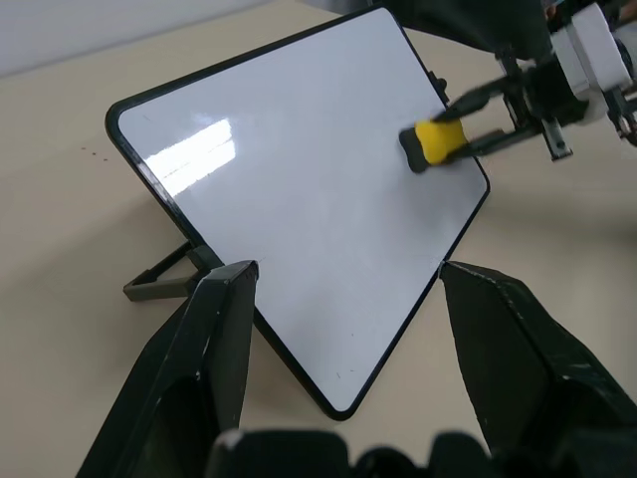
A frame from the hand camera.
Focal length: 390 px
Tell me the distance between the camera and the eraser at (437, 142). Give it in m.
0.30 meters

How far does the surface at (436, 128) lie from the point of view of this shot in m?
0.30 meters

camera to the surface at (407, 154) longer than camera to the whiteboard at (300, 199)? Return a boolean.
true

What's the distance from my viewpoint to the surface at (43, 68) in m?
0.49 meters

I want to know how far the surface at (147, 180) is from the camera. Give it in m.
0.18 meters

